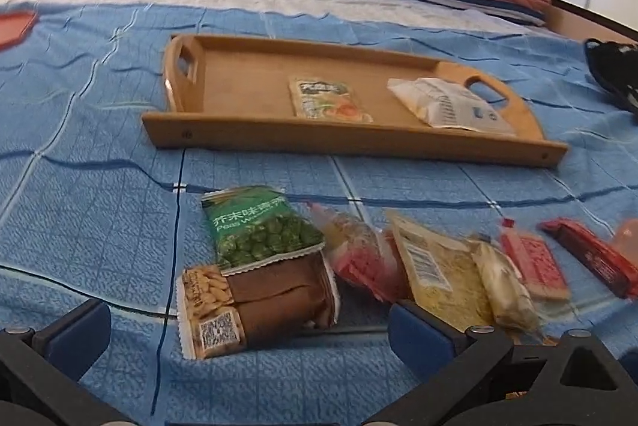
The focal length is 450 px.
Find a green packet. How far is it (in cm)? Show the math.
Position in the image: (253, 223)
Edge pixels: (211, 236), (297, 213)
Size in pixels = √((297 - 211)² + (236 - 213)²) = 89 px
Physical size ≈ 4.4 cm
Distance from the camera = focal length × physical size / size in pixels = 450 × 4.4 / 89 = 22.2 cm
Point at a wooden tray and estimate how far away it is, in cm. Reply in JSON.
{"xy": [226, 85], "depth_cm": 42.2}
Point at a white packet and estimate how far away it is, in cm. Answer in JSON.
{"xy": [443, 104], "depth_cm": 36.7}
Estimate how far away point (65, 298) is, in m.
0.183
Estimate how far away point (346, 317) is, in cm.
19.3
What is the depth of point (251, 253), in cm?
20.3
